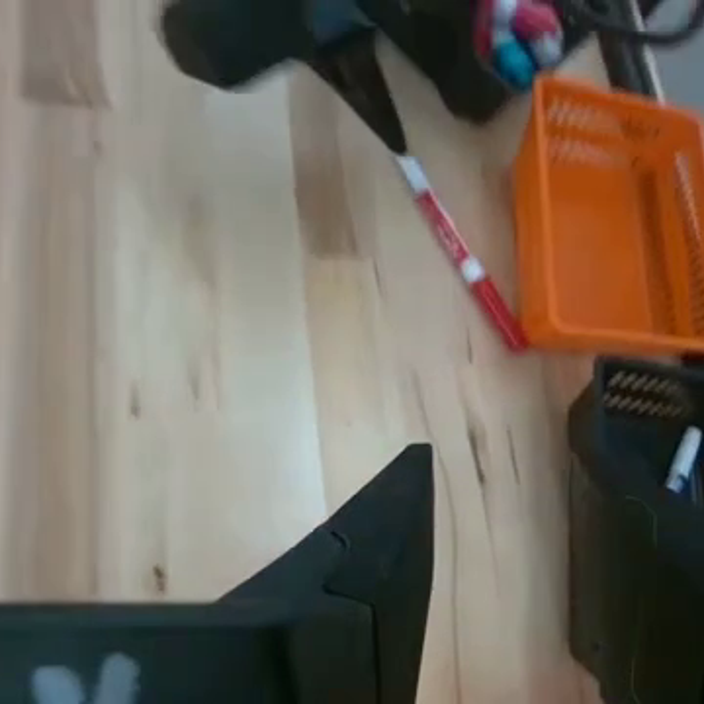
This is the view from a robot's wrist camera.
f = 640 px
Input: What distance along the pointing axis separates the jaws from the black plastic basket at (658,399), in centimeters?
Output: 22cm
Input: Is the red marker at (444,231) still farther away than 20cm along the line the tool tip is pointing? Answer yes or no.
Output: yes
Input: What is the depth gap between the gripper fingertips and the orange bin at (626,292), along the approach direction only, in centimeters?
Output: 28cm
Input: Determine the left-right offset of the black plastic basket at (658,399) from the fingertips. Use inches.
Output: 4in to the right
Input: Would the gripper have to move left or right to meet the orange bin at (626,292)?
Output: right
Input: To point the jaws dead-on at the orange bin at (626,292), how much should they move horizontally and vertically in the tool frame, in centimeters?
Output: 10cm to the right, then 4cm down
